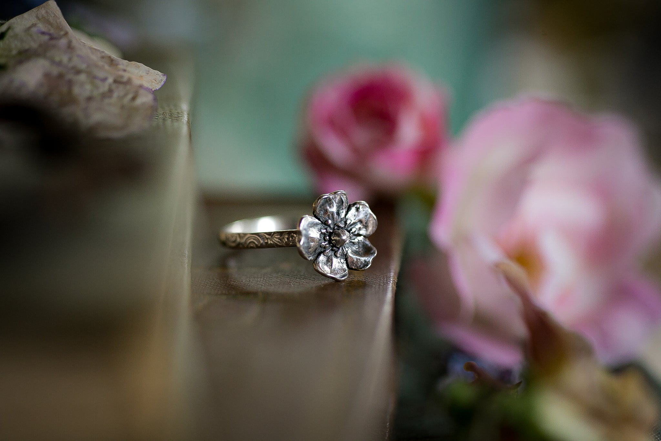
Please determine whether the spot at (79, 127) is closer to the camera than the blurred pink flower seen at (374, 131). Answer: Yes.
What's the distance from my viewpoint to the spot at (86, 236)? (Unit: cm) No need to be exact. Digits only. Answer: 6
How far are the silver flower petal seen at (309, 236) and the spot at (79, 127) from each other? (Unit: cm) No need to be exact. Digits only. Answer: 3
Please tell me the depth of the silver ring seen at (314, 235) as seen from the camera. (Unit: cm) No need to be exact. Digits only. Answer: 8
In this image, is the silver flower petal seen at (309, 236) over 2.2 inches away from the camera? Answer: Yes.
